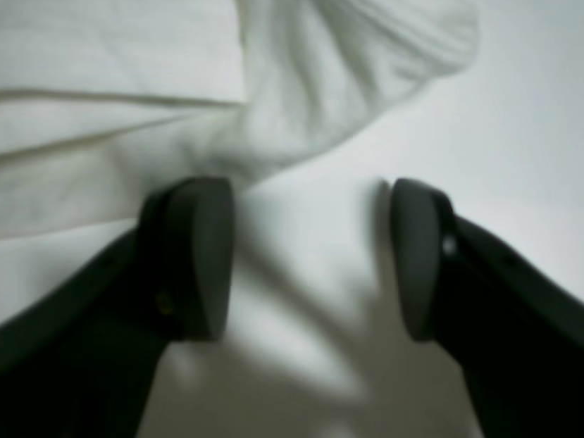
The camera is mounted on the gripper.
From the camera, how far is pixel 127,141?
0.125 m
Measure the straight-line distance from pixel 261,432 to pixel 353,303.
0.049 m
Not the pixel distance, the real one: how far is pixel 552,19 from pixel 580,151?
0.042 m
Give me the depth of pixel 336,260.
0.119 m
